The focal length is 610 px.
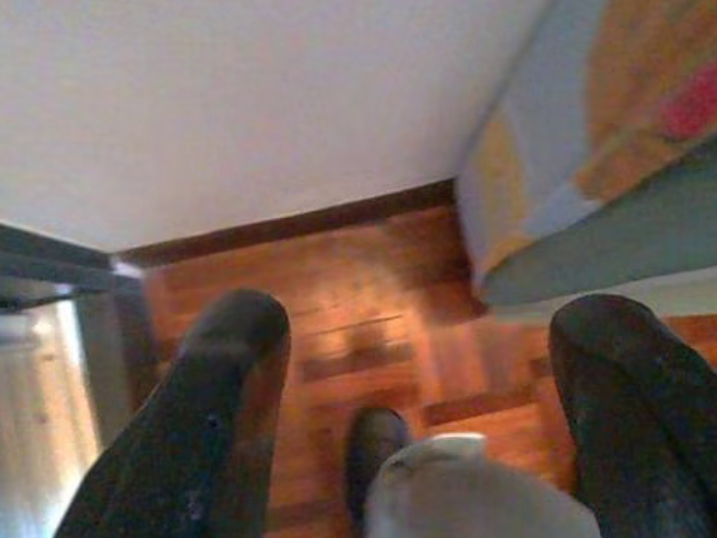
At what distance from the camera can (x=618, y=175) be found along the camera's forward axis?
29.5 cm

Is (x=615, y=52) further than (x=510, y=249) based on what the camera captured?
No

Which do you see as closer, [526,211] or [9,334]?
[526,211]

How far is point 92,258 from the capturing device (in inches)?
23.30

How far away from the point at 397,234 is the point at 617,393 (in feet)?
1.997

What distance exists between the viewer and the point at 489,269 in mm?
589

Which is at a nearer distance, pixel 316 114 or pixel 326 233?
pixel 316 114

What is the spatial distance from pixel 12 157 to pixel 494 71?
286mm

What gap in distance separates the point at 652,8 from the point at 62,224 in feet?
1.404

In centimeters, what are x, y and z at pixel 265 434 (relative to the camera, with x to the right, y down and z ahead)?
(-1.3, 2.4, 8.6)

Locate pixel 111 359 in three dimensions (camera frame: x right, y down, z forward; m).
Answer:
(-0.254, 0.093, 0.623)

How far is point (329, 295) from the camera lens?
0.688 metres

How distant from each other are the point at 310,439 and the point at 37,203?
396mm

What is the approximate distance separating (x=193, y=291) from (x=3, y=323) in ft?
0.651

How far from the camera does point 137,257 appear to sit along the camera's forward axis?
656 mm

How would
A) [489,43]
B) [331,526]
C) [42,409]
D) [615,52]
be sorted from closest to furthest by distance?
[615,52] < [489,43] < [42,409] < [331,526]

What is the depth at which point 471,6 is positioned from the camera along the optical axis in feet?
0.989

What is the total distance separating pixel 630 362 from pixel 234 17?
0.772 ft

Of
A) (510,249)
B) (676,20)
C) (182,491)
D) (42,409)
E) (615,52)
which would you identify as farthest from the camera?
(42,409)

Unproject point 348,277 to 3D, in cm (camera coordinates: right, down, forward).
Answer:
(-1.1, 1.1, 68.7)

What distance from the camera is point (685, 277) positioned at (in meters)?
0.311

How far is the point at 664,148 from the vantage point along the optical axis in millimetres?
253

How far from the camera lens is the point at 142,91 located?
0.299 m
